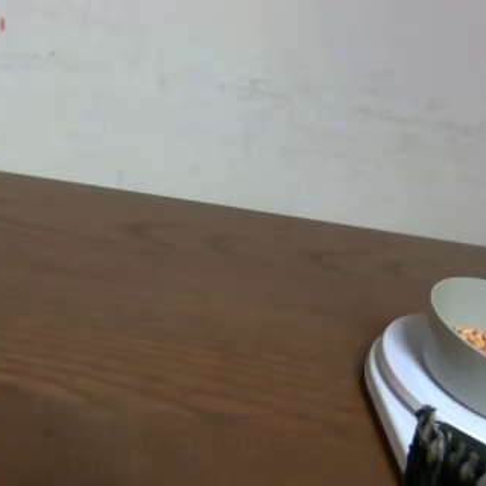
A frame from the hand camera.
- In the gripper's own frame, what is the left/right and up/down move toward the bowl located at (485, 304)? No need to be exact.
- The in-plane displacement from the gripper axis to the bowl located at (485, 304) amounts to 226 mm right and 108 mm down.
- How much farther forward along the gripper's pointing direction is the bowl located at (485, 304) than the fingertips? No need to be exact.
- Counting only the direction the gripper points, the bowl located at (485, 304) is ahead of the jaw tips by 247 mm.
